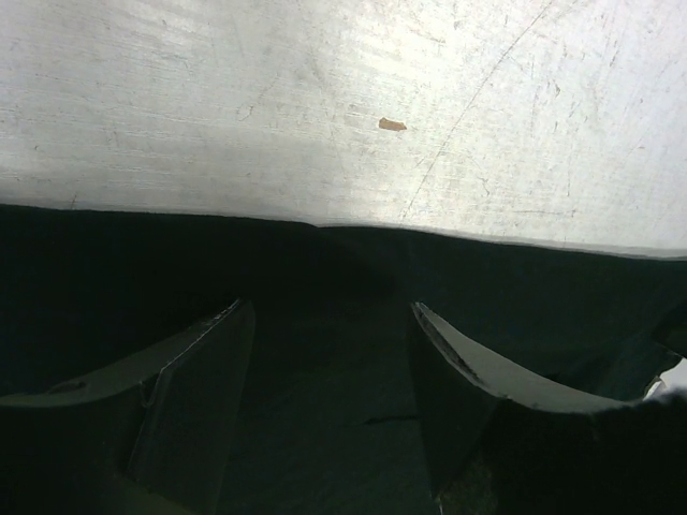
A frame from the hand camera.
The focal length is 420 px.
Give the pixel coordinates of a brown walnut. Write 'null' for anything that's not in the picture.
null
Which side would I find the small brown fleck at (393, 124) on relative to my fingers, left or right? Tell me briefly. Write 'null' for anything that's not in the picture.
Right, as far as I can tell.
